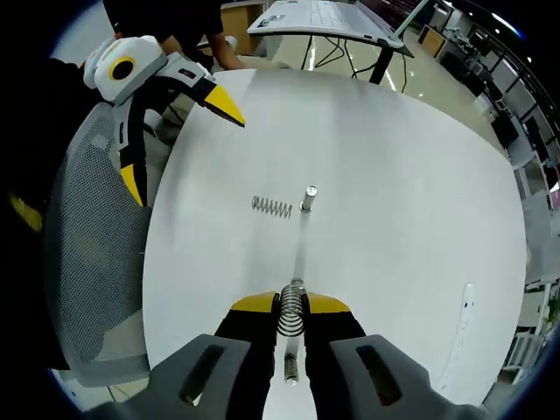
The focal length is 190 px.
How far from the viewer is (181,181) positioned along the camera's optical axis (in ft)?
0.826

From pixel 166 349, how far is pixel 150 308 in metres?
0.071

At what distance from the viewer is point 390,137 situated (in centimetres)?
28.0

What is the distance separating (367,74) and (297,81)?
6.002 ft

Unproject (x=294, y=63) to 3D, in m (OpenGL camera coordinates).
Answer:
(0.076, 1.603, -1.493)

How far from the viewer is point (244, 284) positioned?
0.216 metres

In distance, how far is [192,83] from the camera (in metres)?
0.127

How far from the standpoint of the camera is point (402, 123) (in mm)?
293

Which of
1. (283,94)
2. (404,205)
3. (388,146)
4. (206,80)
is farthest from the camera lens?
(283,94)

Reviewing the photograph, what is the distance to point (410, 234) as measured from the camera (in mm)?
235

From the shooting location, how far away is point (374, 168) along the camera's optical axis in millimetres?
262

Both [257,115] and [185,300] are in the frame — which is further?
[257,115]

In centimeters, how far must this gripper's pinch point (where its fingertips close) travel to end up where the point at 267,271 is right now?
10.1

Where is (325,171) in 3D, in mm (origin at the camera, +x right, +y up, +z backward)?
(55, 60, -258)

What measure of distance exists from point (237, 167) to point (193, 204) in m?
0.083

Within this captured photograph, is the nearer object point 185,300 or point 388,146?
point 185,300

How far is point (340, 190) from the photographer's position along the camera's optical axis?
251mm

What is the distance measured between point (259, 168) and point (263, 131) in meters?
0.069

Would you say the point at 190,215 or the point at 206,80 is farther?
the point at 190,215

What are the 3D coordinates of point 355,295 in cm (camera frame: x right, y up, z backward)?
(8.9, -10.6, -21.4)

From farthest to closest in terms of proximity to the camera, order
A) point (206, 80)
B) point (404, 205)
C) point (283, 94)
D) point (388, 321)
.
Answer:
point (283, 94) → point (404, 205) → point (388, 321) → point (206, 80)

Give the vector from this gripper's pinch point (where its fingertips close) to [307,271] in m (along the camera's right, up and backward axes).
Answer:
(0.021, -0.010, -0.097)

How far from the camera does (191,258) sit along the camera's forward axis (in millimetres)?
223

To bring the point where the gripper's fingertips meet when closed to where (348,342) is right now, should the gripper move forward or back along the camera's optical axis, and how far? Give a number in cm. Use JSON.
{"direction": "back", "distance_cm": 7.0}

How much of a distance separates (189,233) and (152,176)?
0.429ft

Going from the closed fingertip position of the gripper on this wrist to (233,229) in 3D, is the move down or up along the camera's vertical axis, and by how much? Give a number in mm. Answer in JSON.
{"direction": "up", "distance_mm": 41}

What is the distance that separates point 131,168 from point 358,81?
45.2cm
